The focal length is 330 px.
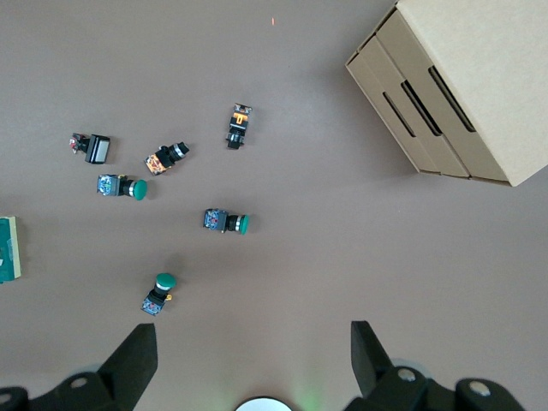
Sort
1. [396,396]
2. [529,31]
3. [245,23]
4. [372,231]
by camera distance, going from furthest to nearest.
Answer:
[372,231] → [245,23] → [529,31] → [396,396]

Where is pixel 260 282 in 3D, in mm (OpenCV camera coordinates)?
(-30, 150, 655)

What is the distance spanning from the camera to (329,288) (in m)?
0.659

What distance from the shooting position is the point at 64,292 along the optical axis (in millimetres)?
652

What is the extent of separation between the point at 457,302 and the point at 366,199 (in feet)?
0.955

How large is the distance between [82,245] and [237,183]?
0.325 meters

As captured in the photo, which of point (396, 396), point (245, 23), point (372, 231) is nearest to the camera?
point (396, 396)

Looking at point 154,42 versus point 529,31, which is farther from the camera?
point 154,42

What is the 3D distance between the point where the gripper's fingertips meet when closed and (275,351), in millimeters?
569

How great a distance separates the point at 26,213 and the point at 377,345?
28.19 inches

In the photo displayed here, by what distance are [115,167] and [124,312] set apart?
289 mm

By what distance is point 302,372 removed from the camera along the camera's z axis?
690 mm

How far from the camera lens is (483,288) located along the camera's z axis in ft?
2.175

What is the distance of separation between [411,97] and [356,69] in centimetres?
14.4

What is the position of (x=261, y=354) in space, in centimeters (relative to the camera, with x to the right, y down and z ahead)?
(-3.0, 30.6, 68.2)

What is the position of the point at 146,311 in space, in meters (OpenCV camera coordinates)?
(-0.248, 0.200, 0.633)

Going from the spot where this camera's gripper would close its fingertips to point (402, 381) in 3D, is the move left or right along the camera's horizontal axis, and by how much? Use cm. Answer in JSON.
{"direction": "right", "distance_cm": 4.9}

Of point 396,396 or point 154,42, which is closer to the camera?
point 396,396

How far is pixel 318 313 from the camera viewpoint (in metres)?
0.668

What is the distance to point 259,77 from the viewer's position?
23.16 inches

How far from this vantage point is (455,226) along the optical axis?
640mm

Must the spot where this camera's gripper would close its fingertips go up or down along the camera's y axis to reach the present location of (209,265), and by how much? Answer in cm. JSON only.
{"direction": "down", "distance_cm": 5.5}

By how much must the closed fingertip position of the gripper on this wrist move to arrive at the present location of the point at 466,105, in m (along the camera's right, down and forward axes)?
(0.218, -0.170, 0.193)

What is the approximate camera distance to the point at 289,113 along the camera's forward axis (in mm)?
599

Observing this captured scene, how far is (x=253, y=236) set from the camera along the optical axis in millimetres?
638

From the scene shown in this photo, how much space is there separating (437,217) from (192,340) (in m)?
0.547

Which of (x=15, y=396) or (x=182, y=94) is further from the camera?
(x=182, y=94)
